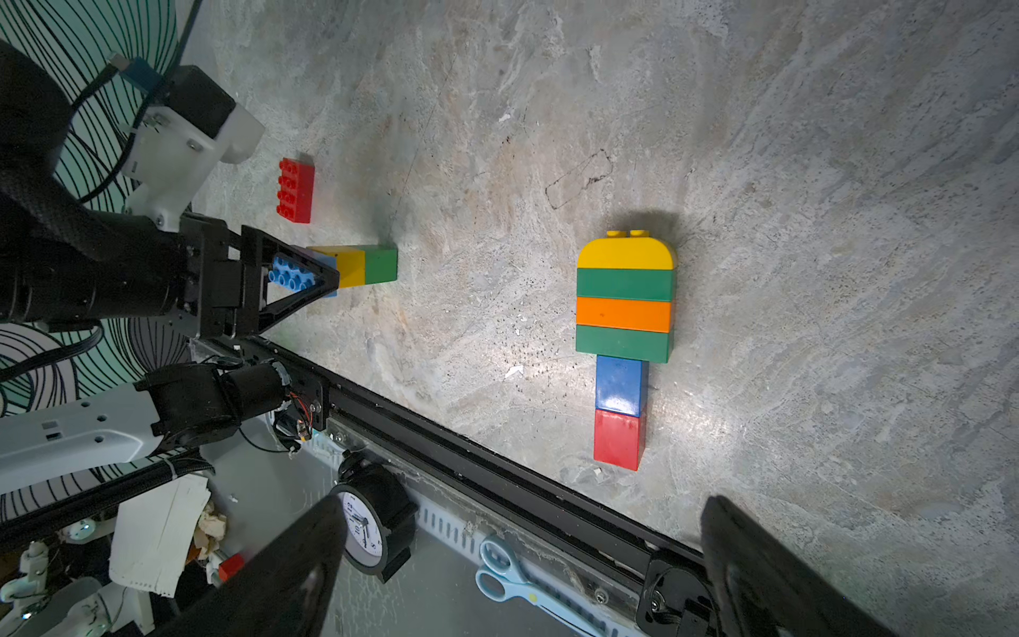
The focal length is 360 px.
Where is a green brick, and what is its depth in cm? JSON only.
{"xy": [624, 343], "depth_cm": 24.7}
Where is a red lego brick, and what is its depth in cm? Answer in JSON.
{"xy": [295, 180], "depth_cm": 41.2}
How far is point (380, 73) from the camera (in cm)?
35.5
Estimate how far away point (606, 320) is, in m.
0.251
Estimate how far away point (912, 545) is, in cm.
21.3
